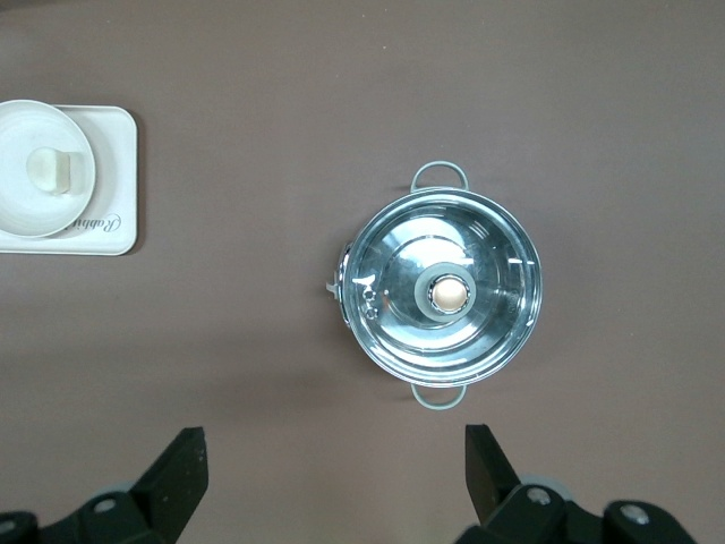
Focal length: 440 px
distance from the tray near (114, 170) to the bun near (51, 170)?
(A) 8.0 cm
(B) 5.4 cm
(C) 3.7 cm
A
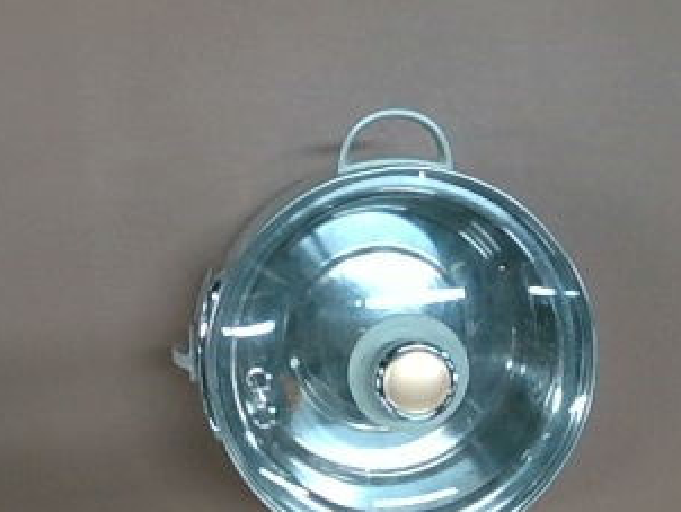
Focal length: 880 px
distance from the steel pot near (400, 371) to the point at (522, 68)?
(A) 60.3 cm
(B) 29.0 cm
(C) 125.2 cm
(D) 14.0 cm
B
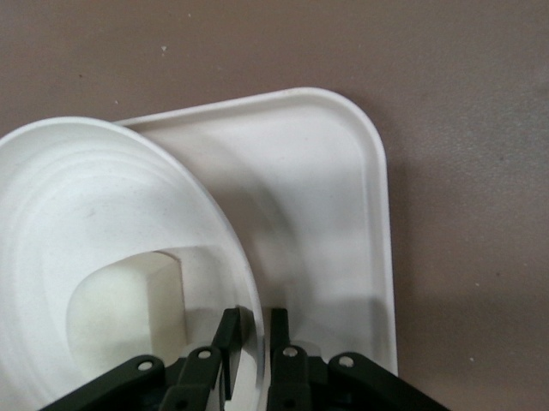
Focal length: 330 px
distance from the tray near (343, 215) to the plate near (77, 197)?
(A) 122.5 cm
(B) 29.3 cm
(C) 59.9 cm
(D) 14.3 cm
D
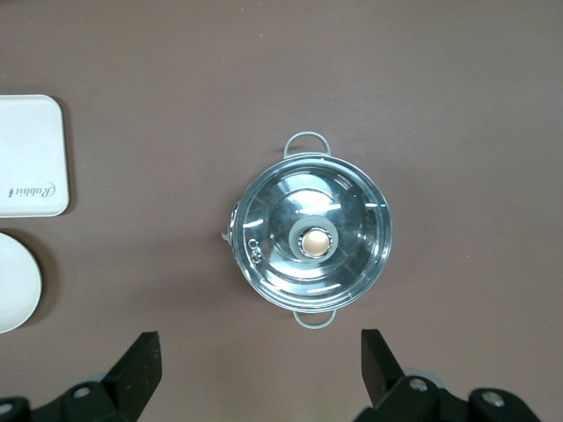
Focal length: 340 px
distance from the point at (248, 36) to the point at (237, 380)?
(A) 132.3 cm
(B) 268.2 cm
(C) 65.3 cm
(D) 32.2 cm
C
